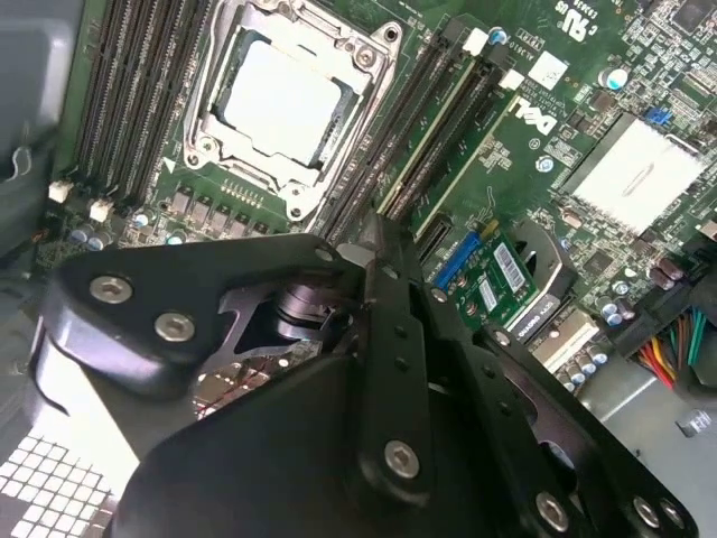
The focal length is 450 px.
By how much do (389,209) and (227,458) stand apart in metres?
0.174

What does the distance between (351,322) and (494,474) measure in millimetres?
53

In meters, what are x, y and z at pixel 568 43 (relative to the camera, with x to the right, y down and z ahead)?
(0.089, -0.094, 0.185)

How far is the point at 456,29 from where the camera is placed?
168 mm

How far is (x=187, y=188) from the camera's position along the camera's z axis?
0.224 meters

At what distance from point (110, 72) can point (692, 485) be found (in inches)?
12.76

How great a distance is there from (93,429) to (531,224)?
177 mm

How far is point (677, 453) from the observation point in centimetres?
21.3

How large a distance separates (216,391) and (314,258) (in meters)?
0.177

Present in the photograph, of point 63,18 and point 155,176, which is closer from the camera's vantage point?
point 63,18

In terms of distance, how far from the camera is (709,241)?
22.4 centimetres

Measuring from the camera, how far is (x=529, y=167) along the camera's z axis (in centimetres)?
21.3

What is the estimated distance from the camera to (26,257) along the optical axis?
0.785 ft

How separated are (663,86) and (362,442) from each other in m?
0.212

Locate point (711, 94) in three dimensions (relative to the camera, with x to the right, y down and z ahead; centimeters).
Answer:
(15.6, -7.5, 19.3)

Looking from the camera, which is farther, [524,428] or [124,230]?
[124,230]

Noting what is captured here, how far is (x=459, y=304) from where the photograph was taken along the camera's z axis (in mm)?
211

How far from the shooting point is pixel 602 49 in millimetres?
186

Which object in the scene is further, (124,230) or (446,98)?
(124,230)

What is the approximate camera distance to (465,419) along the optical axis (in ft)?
0.287

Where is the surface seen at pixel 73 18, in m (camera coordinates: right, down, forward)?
(-0.120, -0.104, 0.185)

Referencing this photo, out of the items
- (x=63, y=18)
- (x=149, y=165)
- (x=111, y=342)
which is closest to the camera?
(x=111, y=342)

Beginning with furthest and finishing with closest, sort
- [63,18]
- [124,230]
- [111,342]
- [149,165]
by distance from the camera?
1. [124,230]
2. [149,165]
3. [63,18]
4. [111,342]
